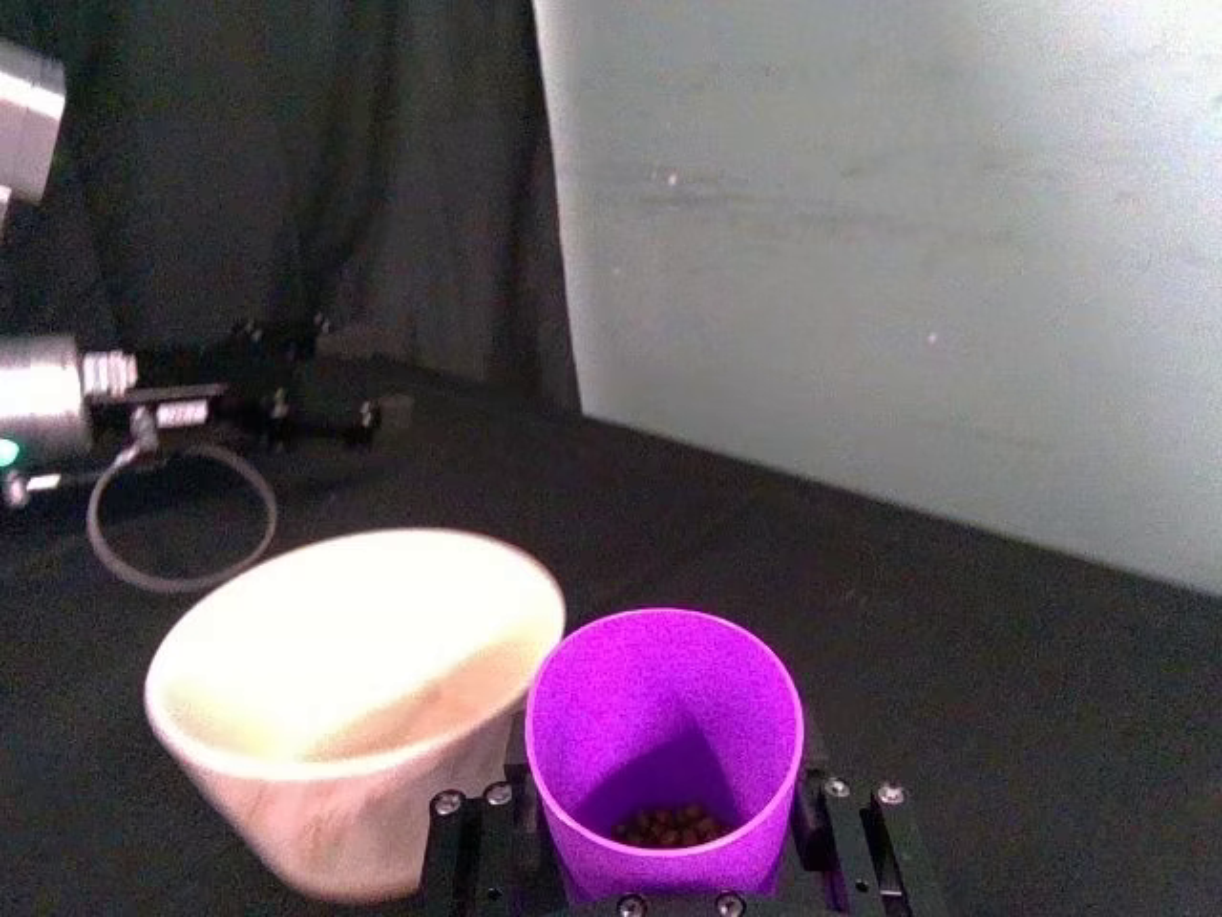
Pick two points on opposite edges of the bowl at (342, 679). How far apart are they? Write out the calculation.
True span ≈ 13.0 cm
Edges: (239, 832), (460, 532)
Span in pixels = √((460 − 239)² + (832 − 532)²) = 373 px
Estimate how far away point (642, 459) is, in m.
0.57
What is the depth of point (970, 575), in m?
0.41
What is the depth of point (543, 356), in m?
0.94
